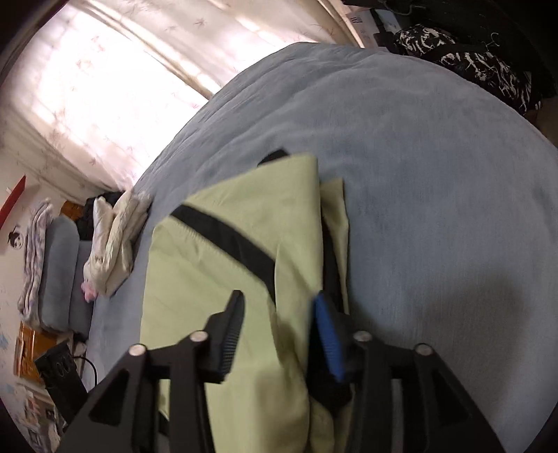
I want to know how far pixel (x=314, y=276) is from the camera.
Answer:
Approximately 12 centimetres.
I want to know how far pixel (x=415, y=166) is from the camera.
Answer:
Approximately 14 centimetres.
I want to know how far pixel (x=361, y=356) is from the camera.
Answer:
Approximately 7 centimetres.
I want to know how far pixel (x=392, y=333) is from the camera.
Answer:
Approximately 10 centimetres.
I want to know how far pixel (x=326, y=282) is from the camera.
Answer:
Approximately 13 centimetres.
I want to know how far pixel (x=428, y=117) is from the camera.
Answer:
Approximately 15 centimetres.
